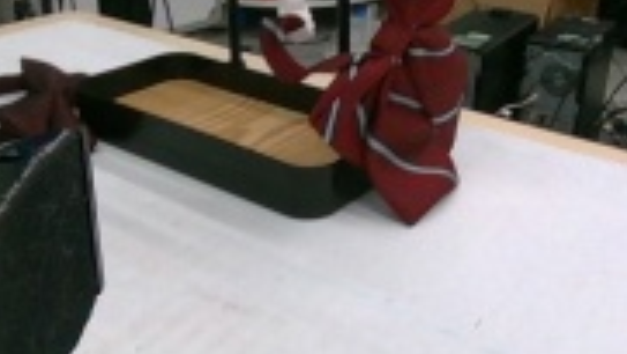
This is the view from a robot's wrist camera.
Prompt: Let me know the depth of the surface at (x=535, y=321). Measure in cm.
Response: 31.2 cm

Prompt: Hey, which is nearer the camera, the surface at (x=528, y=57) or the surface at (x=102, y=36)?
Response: the surface at (x=102, y=36)

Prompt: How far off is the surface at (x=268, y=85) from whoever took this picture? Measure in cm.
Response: 49.8 cm

